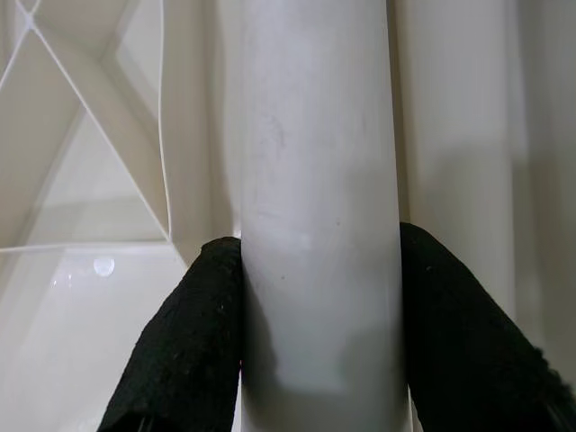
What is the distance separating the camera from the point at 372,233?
75mm

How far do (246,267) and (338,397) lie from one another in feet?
0.11

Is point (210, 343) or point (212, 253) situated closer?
point (210, 343)

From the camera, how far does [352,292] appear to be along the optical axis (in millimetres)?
71

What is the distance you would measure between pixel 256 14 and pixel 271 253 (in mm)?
54

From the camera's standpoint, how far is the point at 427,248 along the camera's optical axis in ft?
0.26

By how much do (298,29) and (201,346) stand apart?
66mm

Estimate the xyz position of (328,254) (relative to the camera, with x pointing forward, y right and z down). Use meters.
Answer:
(0.072, 0.007, 0.008)

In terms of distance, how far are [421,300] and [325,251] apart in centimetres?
2.2

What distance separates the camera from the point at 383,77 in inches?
3.30

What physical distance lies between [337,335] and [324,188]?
29 millimetres

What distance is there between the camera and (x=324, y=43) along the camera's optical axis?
3.04 inches

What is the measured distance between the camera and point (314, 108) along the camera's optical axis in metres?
0.08

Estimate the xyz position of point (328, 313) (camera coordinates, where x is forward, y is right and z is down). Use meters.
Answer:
(0.070, 0.007, 0.020)

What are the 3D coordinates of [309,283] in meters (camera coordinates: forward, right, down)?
(0.071, 0.003, 0.014)

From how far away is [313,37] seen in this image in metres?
0.08

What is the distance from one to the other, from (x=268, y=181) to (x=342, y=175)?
0.051 feet

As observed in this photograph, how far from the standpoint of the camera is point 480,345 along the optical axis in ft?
0.20

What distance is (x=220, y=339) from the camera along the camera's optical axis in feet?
0.22
